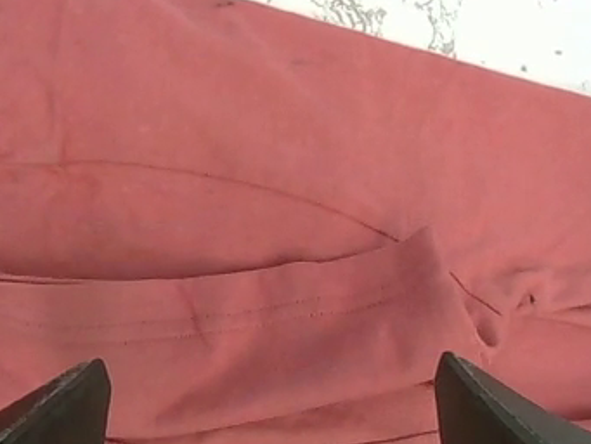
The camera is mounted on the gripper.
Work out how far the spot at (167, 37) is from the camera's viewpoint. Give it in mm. ~268 mm
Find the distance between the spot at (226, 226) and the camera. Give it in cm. ~26.3 cm
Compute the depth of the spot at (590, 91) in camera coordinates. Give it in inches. ~13.4 in
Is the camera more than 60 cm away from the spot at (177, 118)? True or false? false
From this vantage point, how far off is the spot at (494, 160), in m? ~0.313 m
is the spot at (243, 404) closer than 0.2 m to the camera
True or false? false
